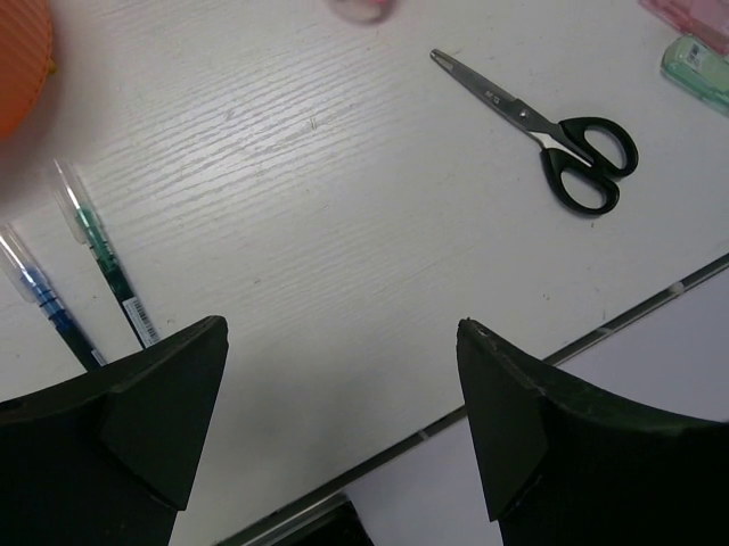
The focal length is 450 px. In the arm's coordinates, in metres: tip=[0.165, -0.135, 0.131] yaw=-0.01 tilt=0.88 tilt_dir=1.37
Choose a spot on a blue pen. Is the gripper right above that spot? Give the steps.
Blue pen: at (18, 264)
Where the gripper would land: (302, 300)
Offset right in the picture: about -0.153 m
Offset up in the picture: about 0.020 m
Picture right, in the arm's axes = (cos(yaw), sin(yaw)) = (cos(-0.01), sin(-0.01)) = (1.000, -0.010)
Picture up, in the arm's axes = (-sin(yaw), cos(yaw)) = (0.010, 1.000)
Move = offset right * picture right + offset up * picture up = -0.153 * (1.000, -0.010) + 0.020 * (0.010, 1.000) = (-0.153, 0.022) m
Target = tip + move = (0.165, -0.135) + (-0.153, 0.022) = (0.012, -0.113) m
Distance to move = sqrt((-0.153)^2 + 0.022^2) = 0.155 m
Lined up (within 0.02 m)? 0.155 >= 0.02, so no
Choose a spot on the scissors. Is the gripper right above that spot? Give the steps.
Scissors: at (567, 150)
Where the gripper would land: (302, 300)
Offset right in the picture: about 0.174 m
Offset up in the picture: about 0.098 m
Picture right, in the arm's axes = (cos(yaw), sin(yaw)) = (cos(-0.01), sin(-0.01)) = (1.000, -0.010)
Picture up, in the arm's axes = (-sin(yaw), cos(yaw)) = (0.010, 1.000)
Move = offset right * picture right + offset up * picture up = 0.174 * (1.000, -0.010) + 0.098 * (0.010, 1.000) = (0.175, 0.096) m
Target = tip + move = (0.165, -0.135) + (0.175, 0.096) = (0.340, -0.039) m
Distance to move = sqrt(0.175^2 + 0.096^2) = 0.200 m
Lined up (within 0.02 m)? 0.200 >= 0.02, so no
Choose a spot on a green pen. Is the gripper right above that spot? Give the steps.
Green pen: at (74, 201)
Where the gripper would land: (302, 300)
Offset right in the picture: about -0.125 m
Offset up in the picture: about 0.055 m
Picture right, in the arm's axes = (cos(yaw), sin(yaw)) = (cos(-0.01), sin(-0.01)) = (1.000, -0.010)
Picture up, in the arm's axes = (-sin(yaw), cos(yaw)) = (0.010, 1.000)
Move = offset right * picture right + offset up * picture up = -0.125 * (1.000, -0.010) + 0.055 * (0.010, 1.000) = (-0.124, 0.056) m
Target = tip + move = (0.165, -0.135) + (-0.124, 0.056) = (0.041, -0.079) m
Distance to move = sqrt((-0.124)^2 + 0.056^2) = 0.136 m
Lined up (within 0.02 m)? 0.136 >= 0.02, so no
